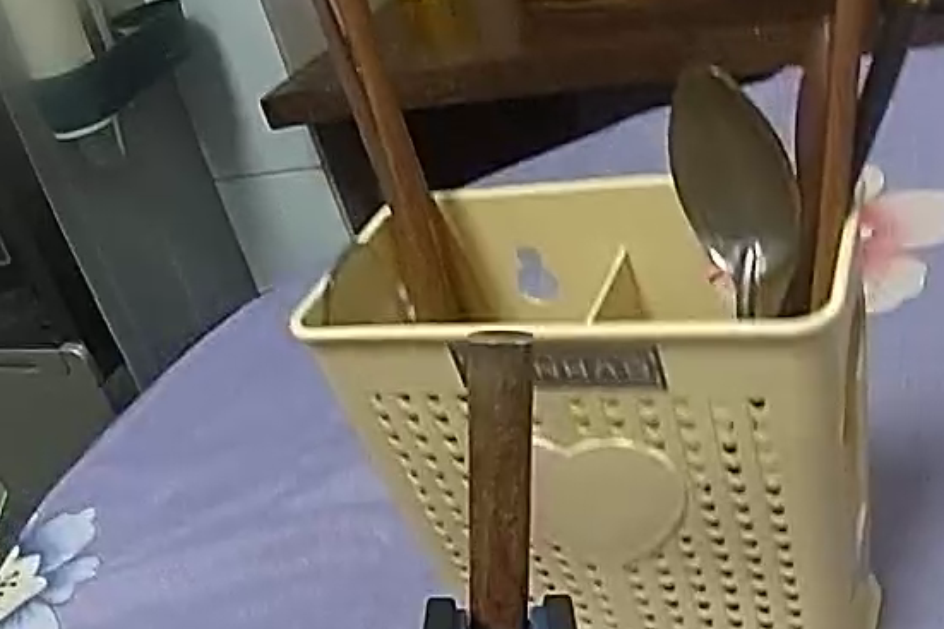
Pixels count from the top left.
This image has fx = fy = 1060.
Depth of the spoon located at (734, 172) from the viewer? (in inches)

10.3 in

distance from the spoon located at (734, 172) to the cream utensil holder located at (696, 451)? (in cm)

7.2 cm

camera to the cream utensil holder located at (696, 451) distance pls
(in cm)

24.7 cm

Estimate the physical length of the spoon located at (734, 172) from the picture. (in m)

0.062 m

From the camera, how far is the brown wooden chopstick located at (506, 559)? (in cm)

11.9 cm

